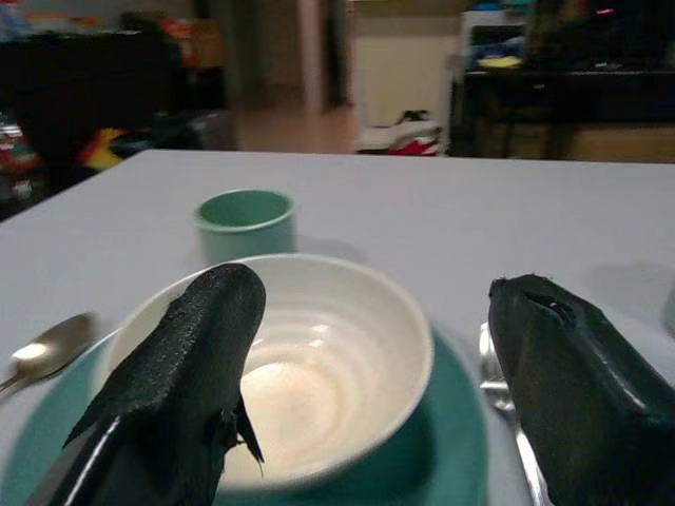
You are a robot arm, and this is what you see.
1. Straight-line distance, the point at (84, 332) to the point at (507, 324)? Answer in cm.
32.2 centimetres
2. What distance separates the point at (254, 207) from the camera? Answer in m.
0.380 metres
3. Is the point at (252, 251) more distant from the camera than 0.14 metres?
yes
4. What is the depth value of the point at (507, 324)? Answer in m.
0.091 metres
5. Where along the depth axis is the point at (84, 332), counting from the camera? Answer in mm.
316 millimetres
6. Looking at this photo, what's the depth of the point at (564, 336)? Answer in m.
0.071 metres
